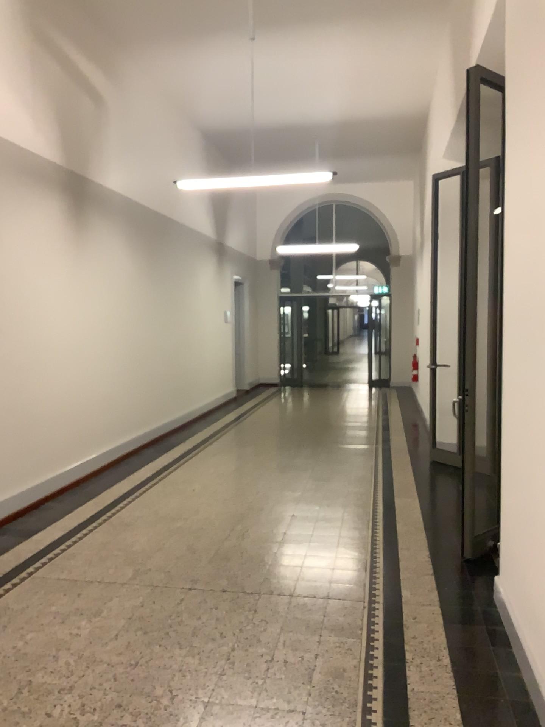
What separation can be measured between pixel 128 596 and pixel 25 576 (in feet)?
2.40

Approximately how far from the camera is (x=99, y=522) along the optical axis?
180 inches

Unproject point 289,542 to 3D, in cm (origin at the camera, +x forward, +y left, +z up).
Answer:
(419, -13, -129)

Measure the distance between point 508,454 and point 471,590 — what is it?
902 mm

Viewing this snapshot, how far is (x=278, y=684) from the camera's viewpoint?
2.58m

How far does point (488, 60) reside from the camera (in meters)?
3.83

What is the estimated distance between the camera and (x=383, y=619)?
122 inches

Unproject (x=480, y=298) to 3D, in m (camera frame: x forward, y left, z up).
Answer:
(3.76, -1.29, 0.36)

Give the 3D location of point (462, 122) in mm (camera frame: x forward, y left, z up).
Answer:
(3871, -1223, 1491)

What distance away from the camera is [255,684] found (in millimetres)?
2582

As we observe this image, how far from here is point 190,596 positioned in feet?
11.1

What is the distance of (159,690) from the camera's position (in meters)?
2.55

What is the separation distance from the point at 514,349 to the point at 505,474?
63 centimetres

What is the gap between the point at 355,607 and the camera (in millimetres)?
3238

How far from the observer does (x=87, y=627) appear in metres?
3.04

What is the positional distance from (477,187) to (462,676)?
2.71 meters
